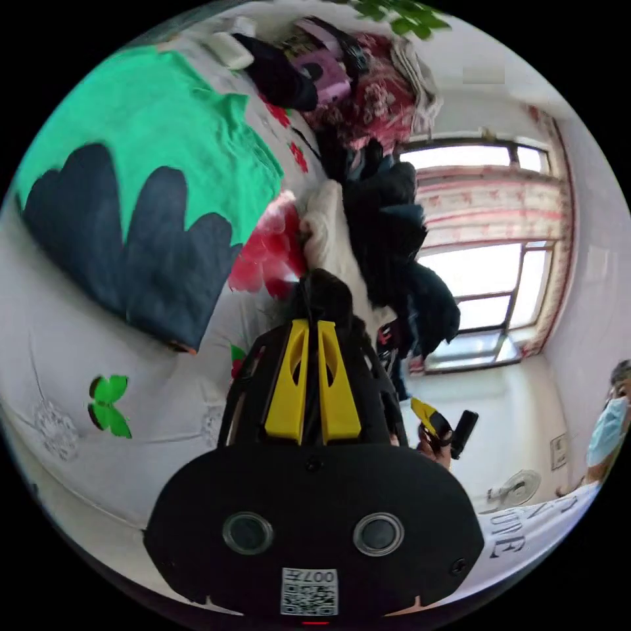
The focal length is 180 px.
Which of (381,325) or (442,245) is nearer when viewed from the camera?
(381,325)

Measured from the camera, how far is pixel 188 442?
0.322ft

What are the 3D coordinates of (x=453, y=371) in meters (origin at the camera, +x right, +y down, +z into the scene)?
(1.907, 0.702, 2.128)

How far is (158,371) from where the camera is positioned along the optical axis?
93mm

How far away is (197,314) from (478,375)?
3.09m

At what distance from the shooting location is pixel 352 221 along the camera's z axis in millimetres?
517

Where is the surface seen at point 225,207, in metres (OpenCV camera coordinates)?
(-0.081, -0.100, 0.133)

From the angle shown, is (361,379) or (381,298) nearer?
(361,379)

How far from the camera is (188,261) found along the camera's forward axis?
104 millimetres

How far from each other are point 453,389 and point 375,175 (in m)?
2.67

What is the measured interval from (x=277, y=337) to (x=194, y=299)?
6.5 centimetres

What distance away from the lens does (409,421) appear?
2006 mm

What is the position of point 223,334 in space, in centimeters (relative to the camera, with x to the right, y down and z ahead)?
(-8.5, 1.3, 15.4)

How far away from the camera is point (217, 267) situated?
12.8 cm

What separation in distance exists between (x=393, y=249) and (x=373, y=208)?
0.496 ft

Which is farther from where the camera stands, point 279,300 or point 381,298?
point 381,298

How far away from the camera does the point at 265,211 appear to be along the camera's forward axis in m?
0.22

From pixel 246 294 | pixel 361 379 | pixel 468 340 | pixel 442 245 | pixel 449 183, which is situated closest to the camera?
pixel 361 379

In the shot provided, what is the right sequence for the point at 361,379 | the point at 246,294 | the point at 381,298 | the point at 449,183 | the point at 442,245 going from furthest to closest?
1. the point at 442,245
2. the point at 449,183
3. the point at 381,298
4. the point at 246,294
5. the point at 361,379

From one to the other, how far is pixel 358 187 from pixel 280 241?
1.581ft

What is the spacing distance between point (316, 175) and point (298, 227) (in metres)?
0.28

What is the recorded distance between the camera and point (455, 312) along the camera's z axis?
0.61 meters

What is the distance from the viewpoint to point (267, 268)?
22.2 centimetres
